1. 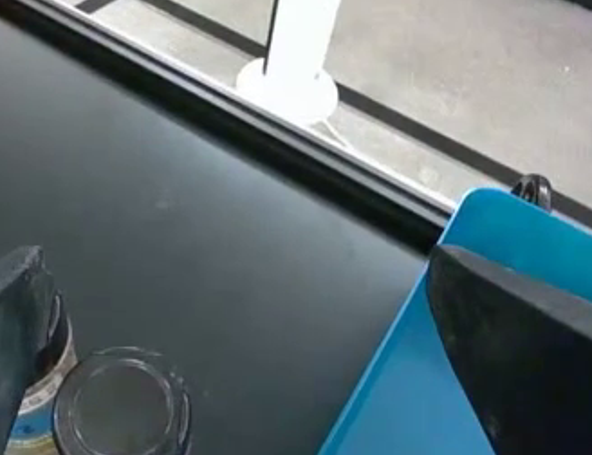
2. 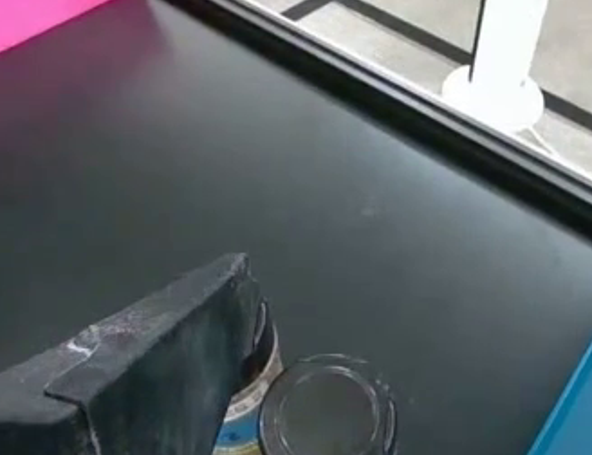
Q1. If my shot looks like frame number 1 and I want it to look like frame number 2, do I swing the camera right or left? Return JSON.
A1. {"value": "left"}

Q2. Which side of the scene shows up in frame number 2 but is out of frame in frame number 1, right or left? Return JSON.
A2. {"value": "left"}

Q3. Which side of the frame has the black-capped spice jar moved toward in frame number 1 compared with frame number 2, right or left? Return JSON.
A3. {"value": "left"}

